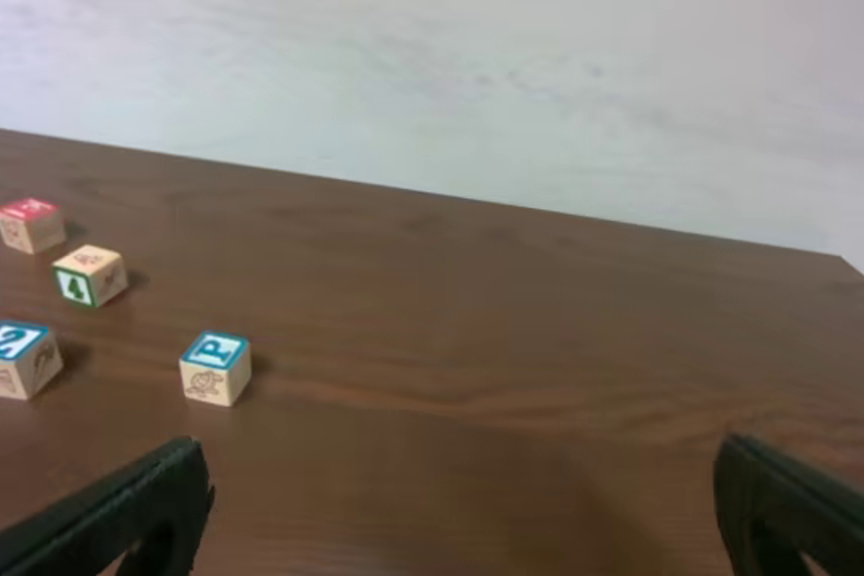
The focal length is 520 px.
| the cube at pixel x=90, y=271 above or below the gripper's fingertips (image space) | above |
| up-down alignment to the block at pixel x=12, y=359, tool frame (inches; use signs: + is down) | 3.2 |
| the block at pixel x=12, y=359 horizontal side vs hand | left |
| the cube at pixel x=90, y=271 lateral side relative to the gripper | left |
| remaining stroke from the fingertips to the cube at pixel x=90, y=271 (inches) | 9.8 |
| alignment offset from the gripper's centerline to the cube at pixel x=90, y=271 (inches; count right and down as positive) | [-9.8, 2.6] |
